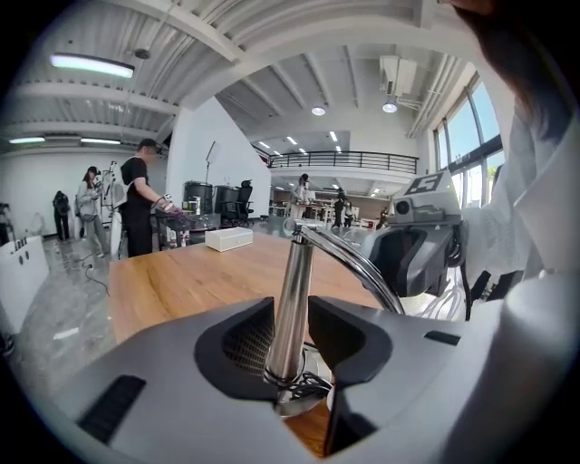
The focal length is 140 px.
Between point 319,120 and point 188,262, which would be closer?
point 188,262

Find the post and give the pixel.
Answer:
[292, 307]

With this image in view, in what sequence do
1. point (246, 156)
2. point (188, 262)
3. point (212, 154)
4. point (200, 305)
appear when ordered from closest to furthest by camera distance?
point (200, 305) < point (188, 262) < point (212, 154) < point (246, 156)

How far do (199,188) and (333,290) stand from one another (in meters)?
3.042

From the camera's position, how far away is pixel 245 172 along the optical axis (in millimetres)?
4327

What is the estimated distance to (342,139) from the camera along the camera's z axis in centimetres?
663.7

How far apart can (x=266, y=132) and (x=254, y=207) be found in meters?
5.603

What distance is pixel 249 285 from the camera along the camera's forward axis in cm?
41.3

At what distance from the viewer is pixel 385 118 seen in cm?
481.3

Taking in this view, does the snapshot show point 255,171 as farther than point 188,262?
Yes

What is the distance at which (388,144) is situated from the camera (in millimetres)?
5241

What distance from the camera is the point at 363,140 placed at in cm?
568.3

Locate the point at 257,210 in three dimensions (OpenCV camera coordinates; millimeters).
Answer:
(-1307, -795, 5300)

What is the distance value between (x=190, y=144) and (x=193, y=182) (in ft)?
3.003

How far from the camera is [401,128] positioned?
4.658 meters

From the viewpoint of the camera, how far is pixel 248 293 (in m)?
0.375

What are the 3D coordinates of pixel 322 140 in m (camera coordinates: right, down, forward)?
(1.816, -5.216, 6.994)

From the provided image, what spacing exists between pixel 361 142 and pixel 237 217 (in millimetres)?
6998

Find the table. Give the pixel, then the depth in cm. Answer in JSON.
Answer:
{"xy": [195, 279], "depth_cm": 38.7}
